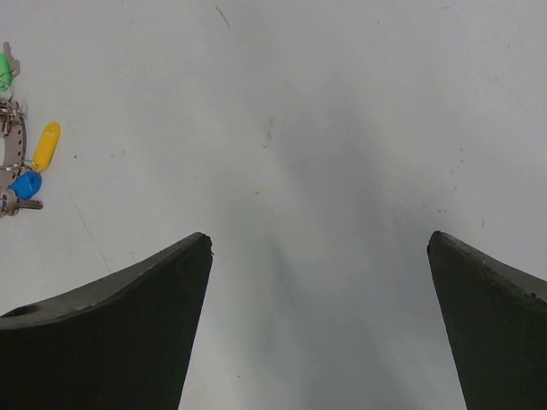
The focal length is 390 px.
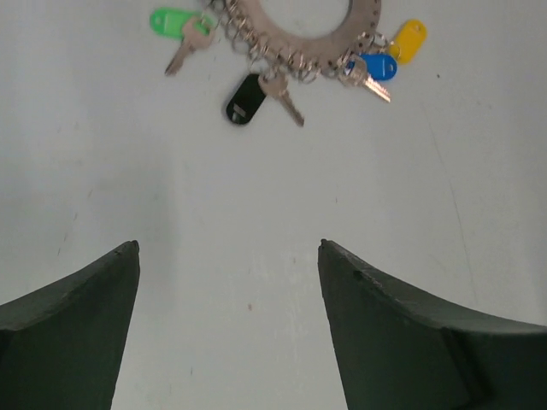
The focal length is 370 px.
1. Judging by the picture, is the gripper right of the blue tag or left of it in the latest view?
Left
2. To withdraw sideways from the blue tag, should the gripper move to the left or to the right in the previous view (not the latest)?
Right
